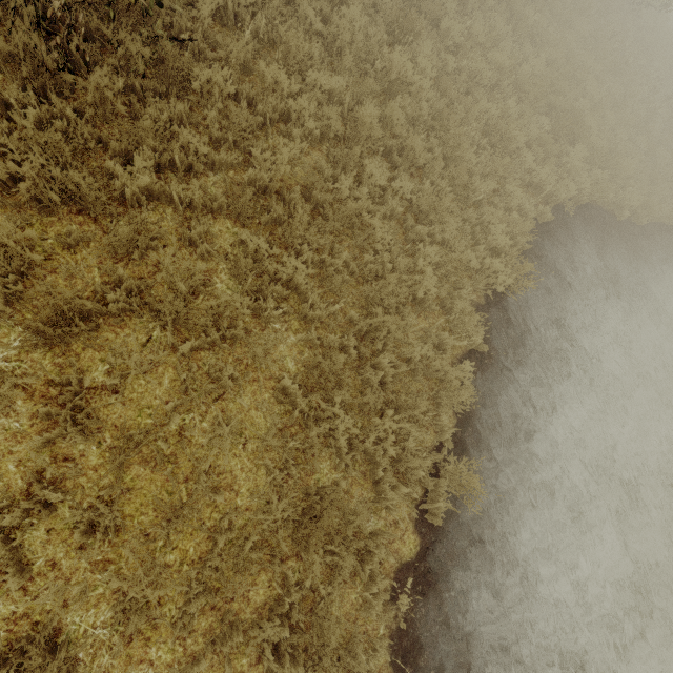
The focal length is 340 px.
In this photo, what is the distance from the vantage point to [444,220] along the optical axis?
5.82 meters

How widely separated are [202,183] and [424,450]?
4736 mm

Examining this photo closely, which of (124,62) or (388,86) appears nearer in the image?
(124,62)

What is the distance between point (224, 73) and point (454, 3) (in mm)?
7227

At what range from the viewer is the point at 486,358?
602 cm

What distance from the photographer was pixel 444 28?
7824mm

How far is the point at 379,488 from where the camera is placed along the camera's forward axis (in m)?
4.23

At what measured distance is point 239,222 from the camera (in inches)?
179

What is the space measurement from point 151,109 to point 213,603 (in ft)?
17.5

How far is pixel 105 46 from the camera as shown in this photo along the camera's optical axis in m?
4.41

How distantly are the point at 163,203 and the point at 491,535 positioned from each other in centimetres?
651

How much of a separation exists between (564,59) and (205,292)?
13.9 metres

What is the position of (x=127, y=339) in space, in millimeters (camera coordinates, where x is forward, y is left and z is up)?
(3576, 2218, -28)

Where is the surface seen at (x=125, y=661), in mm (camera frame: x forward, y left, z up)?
(2885, 1807, -2790)

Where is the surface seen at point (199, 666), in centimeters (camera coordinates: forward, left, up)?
(299, 122, -293)

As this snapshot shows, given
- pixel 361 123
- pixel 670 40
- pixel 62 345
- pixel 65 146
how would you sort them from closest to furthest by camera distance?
pixel 62 345
pixel 65 146
pixel 361 123
pixel 670 40

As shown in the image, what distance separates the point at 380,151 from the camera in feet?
19.6

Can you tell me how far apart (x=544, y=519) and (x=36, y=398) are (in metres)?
7.25

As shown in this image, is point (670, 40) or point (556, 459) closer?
point (556, 459)

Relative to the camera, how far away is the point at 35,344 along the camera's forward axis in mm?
3191

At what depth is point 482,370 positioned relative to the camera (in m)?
5.89

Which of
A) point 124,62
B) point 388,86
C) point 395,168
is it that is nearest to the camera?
point 124,62

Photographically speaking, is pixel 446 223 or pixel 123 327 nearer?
pixel 123 327
